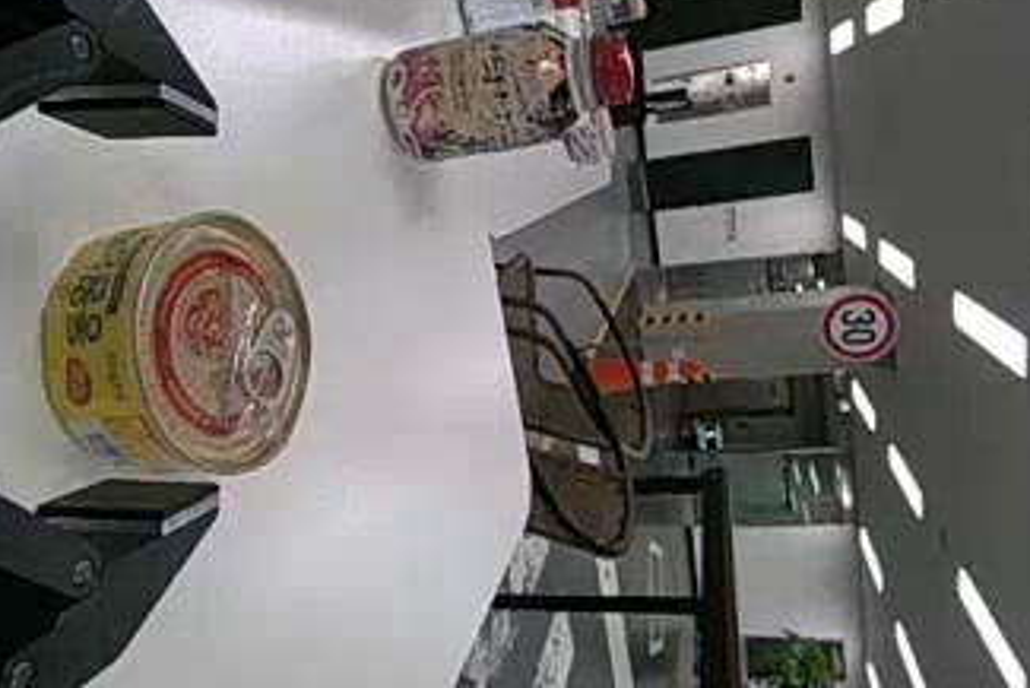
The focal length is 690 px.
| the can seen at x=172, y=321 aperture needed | 0.079 m |
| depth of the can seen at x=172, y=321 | 0.183 m |
